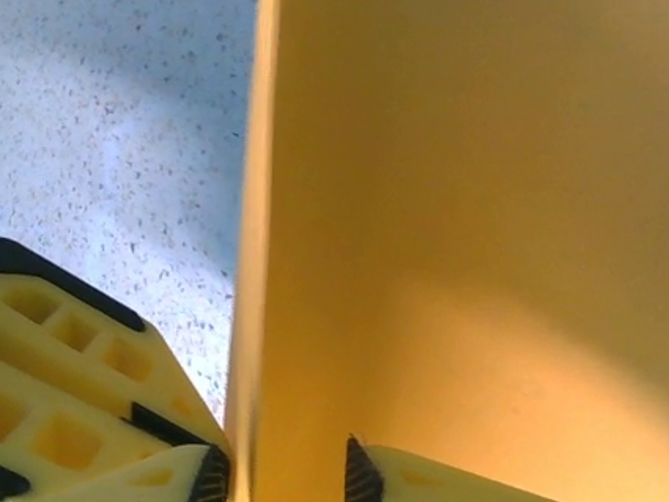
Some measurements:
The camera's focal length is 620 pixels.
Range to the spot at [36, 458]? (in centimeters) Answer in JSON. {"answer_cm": 9.0}
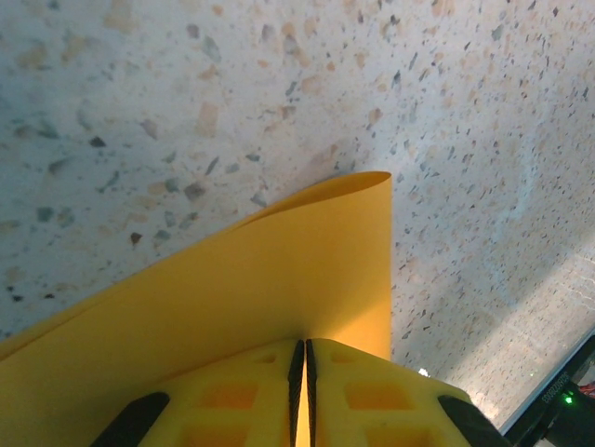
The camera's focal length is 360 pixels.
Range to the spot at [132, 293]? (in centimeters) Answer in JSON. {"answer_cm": 5.9}
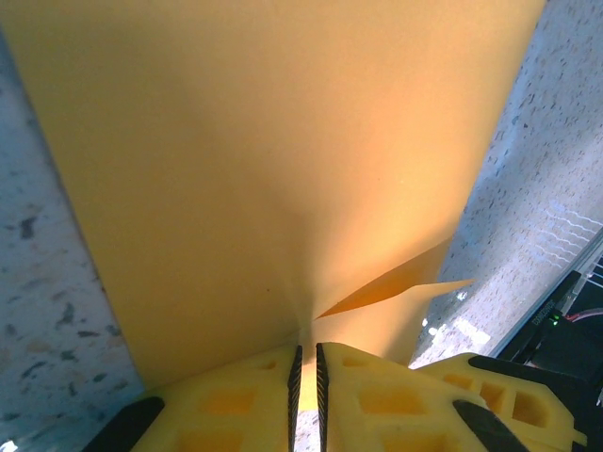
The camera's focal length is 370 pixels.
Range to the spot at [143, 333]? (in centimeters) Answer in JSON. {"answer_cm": 5.9}
